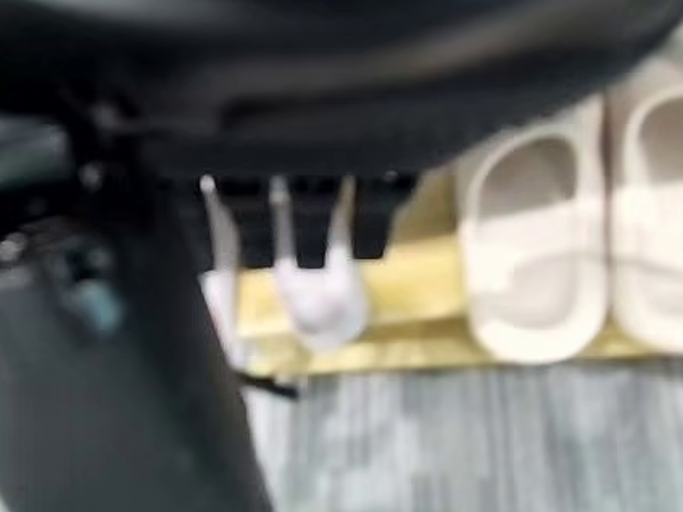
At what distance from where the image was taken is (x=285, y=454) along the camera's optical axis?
2.343 ft

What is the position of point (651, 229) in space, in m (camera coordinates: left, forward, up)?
(-0.202, 0.331, 0.017)

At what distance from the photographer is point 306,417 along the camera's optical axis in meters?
0.718

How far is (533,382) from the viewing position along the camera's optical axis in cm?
60.7

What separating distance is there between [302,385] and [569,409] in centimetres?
36.8

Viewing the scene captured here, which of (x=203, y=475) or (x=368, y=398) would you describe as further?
(x=368, y=398)

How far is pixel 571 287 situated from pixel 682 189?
0.305 ft

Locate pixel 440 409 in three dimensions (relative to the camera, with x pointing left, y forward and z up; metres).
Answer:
(-0.129, 0.641, -0.204)

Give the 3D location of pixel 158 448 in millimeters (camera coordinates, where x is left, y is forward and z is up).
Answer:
(22, 56, -23)

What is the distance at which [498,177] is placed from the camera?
0.375m

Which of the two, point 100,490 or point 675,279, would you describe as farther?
point 675,279

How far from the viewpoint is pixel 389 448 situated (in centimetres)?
65.2

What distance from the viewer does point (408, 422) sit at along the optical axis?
65.2cm

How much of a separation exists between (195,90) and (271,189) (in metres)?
0.053

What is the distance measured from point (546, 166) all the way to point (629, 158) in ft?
0.163

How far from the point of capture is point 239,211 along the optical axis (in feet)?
0.368

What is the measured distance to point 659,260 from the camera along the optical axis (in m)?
0.322

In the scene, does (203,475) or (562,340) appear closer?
(203,475)

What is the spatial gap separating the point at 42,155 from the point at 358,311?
38.5 centimetres

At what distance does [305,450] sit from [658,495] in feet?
1.408

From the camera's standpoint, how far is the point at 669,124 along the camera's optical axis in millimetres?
336

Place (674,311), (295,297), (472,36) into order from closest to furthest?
(472,36) < (674,311) < (295,297)

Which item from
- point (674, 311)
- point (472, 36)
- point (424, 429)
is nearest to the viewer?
point (472, 36)
